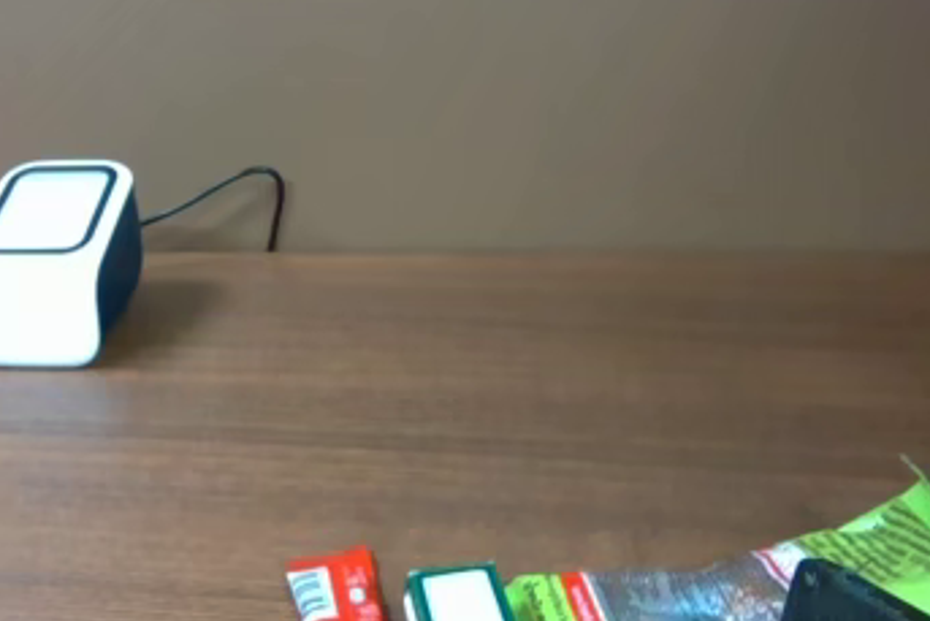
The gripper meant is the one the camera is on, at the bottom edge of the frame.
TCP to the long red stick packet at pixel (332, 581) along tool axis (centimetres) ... 18.8
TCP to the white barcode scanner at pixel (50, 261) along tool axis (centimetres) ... 38.0
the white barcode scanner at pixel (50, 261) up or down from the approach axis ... down
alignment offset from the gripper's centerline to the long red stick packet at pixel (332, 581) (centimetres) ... 1.1 to the left, 17.7 down
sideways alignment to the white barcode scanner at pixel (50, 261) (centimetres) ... 17.5 to the left
